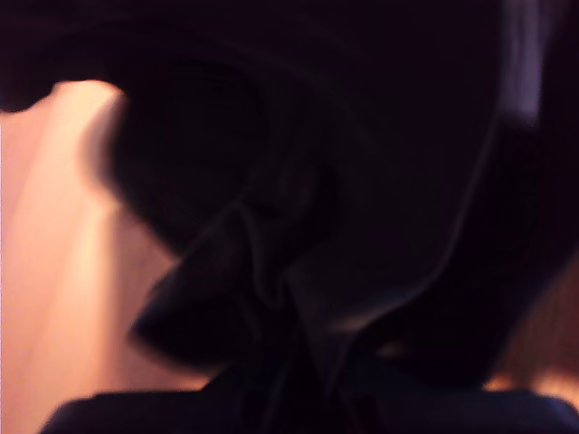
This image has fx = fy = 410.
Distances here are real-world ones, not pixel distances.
From point column 226, row 56 to point column 302, row 235 it is 8.8 cm.
Point column 295, row 111 lies at roughly 17.4 cm from the camera.
In camera coordinates, point column 302, row 235 has a depth of 15.8 cm.
The distance from point column 115, row 387 to point column 530, row 384 is 15.5 cm.
The depth gap between point column 339, row 398 and the farther point column 244, row 63 is 9.5 cm.
Measured from the camera, point column 115, row 387 sits behind point column 530, row 384 by 5.1 cm.
The z-distance from the camera to point column 226, row 56 is 18.1 cm.
